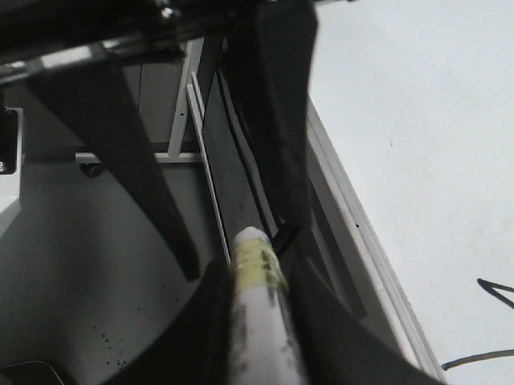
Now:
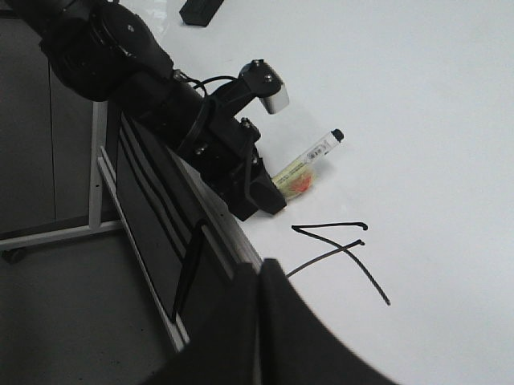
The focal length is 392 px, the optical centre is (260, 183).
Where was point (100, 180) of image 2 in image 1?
[186, 109]
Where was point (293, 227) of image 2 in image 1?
[481, 282]
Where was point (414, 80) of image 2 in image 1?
out of view
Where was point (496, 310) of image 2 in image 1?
out of view
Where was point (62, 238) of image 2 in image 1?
hidden
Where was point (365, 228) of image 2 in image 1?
out of view
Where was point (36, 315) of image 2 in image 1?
[106, 234]
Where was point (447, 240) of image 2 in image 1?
out of view
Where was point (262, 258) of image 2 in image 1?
[418, 317]
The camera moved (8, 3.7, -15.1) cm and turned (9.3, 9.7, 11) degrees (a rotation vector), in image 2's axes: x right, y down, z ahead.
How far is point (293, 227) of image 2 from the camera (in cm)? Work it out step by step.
Same point in image 1: (481, 282)
Lens distortion: small
Corrected for the turn = (481, 282) rotated by (-9.3, -9.7, -11) degrees = (428, 304)
Shift in x = 428 - 293 = 135 px
Pixels from centre = 428 - 260 = 168 px
Depth = (focal length · move right - pixels from centre · move ahead) / shift = (392 · 8 - 168 · (-15.1)) / 135 = (3136 - (-2536.8)) / 135 = 5672.8 / 135 = 42.0 cm
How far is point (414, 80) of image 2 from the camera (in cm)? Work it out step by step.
Same point in image 1: out of view, so can't triangulate
Depth by eye ≈ 44.6 cm
